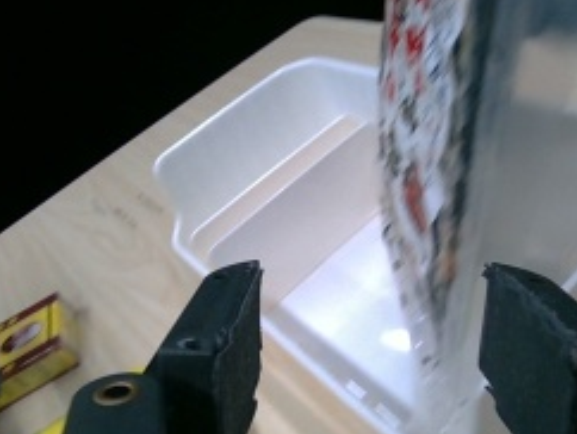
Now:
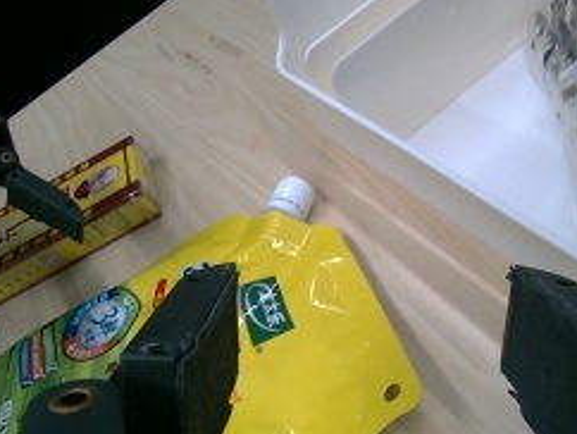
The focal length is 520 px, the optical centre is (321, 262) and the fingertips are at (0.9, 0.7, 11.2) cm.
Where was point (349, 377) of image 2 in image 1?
out of view
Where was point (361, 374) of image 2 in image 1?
out of view
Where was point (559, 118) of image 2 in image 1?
[394, 282]
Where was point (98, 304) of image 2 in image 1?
out of view
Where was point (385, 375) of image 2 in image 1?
out of view
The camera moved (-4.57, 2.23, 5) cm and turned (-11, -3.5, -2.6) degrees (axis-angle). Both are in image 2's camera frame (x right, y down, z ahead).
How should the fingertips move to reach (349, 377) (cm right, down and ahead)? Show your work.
Same point in image 1: out of view, so can't triangulate
Depth by eye ≈ 19.2 cm
Right of the camera = (x - centre x) · depth / focal length = (349 - 321) · 19.2 / 520 = 1.0 cm
Down from the camera = (y - centre y) · depth / focal length = (377 - 262) · 19.2 / 520 = 4.2 cm
Offset = (right, down, depth) - fingertips = (1.0, 4.2, 19.2) - (0.9, 0.7, 11.2) = (0.1, 3.5, 8.0) cm
Would closing now pinch that exact spot? no
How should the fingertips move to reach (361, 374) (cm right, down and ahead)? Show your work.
Same point in image 1: out of view, so can't triangulate
Depth by eye ≈ 19.0 cm
Right of the camera = (x - centre x) · depth / focal length = (361 - 321) · 19.0 / 520 = 1.5 cm
Down from the camera = (y - centre y) · depth / focal length = (374 - 262) · 19.0 / 520 = 4.1 cm
Offset = (right, down, depth) - fingertips = (1.5, 4.1, 19.0) - (0.9, 0.7, 11.2) = (0.6, 3.4, 7.8) cm
Would closing now pinch that exact spot? no
